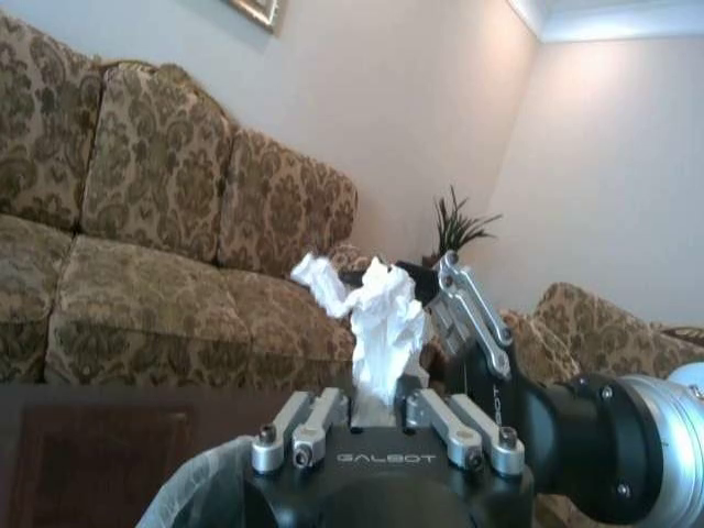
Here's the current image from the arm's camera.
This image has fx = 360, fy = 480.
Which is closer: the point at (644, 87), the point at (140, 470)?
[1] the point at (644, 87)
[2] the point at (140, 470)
2

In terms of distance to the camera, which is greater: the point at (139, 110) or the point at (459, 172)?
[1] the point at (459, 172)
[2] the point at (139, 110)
1

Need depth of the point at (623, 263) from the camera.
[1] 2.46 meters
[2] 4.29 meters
1

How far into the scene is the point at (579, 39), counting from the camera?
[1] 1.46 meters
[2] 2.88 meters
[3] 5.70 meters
2

